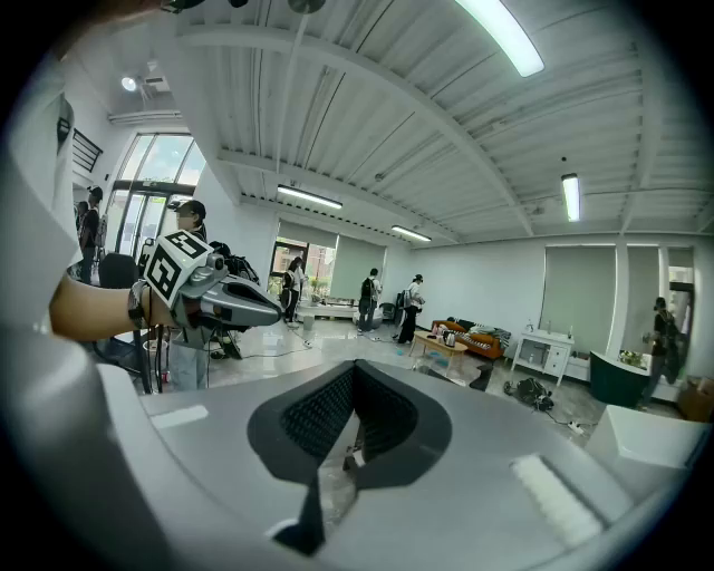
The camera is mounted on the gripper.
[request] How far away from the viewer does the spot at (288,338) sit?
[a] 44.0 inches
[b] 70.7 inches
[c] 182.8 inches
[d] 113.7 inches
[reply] [d]
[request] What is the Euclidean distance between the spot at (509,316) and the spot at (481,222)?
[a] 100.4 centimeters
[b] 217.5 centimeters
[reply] [b]
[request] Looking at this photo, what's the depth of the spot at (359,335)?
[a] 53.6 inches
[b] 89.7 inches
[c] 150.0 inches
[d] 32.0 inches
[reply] [c]
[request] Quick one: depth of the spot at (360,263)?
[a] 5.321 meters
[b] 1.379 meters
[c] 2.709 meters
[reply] [a]
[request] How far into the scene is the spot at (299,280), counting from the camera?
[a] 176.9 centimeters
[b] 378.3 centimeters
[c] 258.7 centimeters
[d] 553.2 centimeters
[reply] [b]
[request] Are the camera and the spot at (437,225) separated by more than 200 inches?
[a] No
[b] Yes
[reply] [a]
